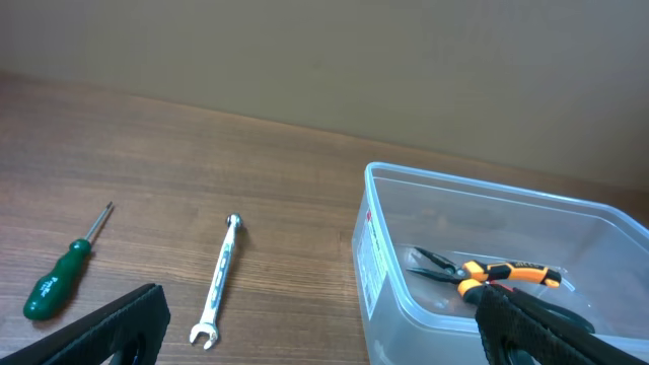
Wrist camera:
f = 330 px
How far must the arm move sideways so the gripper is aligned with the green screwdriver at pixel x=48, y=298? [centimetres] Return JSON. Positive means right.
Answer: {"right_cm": -20.0}
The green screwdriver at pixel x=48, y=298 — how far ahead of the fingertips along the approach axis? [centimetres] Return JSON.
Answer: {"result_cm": 10.3}
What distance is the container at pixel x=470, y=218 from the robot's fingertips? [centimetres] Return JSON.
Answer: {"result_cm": 32.1}
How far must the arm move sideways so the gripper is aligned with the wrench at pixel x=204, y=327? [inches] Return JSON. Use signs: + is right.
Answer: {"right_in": -3.6}
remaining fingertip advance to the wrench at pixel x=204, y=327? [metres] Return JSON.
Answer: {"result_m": 0.103}
